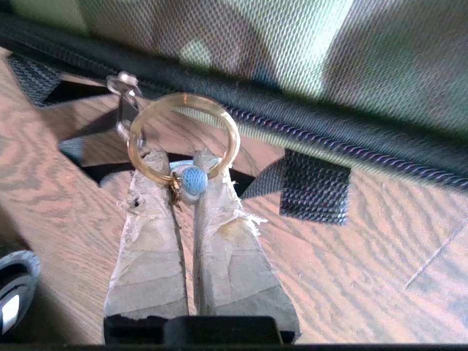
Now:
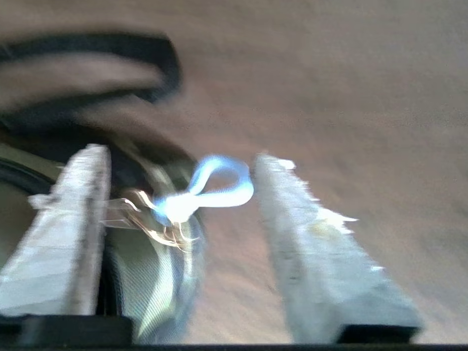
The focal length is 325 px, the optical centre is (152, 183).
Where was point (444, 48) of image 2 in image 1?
out of view
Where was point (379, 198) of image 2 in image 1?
out of view
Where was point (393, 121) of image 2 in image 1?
out of view
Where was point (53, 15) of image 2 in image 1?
out of view
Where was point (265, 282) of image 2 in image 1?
out of view
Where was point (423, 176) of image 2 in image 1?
out of view
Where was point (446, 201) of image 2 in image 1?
out of view
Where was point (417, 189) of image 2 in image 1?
out of view
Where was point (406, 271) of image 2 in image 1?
out of view
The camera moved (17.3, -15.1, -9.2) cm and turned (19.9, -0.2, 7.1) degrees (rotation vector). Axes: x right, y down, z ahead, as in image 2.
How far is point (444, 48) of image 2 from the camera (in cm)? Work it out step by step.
Match in image 1: out of view, so can't triangulate
Depth by eye ~ 19.4 cm
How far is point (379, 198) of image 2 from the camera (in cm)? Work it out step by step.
Match in image 1: out of view, so can't triangulate
Depth by eye ~ 21.5 cm
